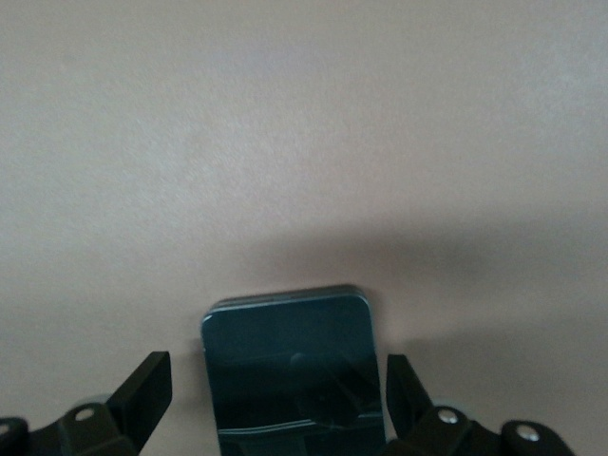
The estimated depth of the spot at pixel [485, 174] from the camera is 6 inches.
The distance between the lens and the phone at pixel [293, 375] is 6 inches.
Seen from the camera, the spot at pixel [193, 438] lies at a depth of 7 inches.
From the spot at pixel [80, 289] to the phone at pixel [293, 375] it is 4 inches.
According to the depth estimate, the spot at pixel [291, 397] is 6 inches from the camera.
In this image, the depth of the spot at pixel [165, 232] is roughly 7 inches.
